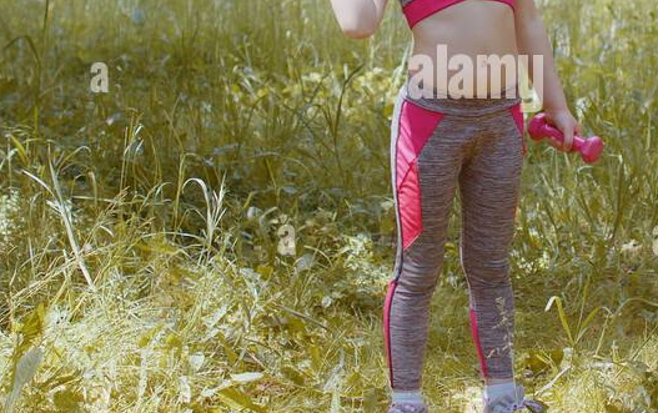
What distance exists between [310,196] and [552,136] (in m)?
2.01

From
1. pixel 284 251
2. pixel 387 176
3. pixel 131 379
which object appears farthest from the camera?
pixel 387 176

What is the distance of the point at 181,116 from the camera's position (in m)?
5.31

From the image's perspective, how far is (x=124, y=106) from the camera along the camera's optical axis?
17.8 ft

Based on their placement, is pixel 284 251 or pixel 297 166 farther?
pixel 297 166

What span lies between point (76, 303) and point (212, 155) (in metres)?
1.22

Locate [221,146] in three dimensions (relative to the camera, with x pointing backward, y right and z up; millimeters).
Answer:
(-4981, -439, 251)

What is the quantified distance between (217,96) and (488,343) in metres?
2.87

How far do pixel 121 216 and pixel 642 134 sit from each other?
7.14 feet

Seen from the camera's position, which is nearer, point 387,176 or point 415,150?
point 415,150

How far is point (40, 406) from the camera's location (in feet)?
10.6

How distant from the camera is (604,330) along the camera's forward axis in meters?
3.55

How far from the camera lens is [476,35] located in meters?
2.77

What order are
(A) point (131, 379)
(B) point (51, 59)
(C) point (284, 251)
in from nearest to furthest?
(A) point (131, 379), (C) point (284, 251), (B) point (51, 59)

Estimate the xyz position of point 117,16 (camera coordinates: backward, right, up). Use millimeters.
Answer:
(-7275, -1261, 1149)

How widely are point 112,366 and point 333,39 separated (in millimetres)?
3522

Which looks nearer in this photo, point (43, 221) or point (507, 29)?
point (507, 29)

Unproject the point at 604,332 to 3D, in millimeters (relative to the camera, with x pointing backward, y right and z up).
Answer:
(-3544, 837, -385)

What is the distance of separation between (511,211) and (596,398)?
691 mm

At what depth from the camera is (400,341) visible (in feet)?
10.0

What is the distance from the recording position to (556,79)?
302 cm

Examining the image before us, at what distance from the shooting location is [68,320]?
12.0 ft

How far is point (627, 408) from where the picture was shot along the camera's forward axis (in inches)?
128
